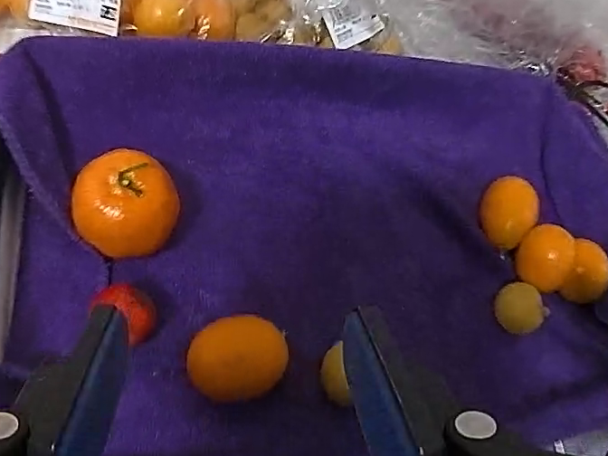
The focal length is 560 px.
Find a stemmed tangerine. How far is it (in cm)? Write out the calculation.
Location: (126, 204)
Opposite edges: (71, 204), (180, 204)
Span in pixels = 180 - 71 = 109 px
Real span ~ 4.2 cm
Depth = focal length * real span / span in pixels = 560 * 4.2 / 109 = 21.6 cm
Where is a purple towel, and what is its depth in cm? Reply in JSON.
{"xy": [318, 147], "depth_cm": 28.3}
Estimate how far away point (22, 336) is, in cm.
19.3
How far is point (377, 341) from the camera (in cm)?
9.9
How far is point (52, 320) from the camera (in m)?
0.200
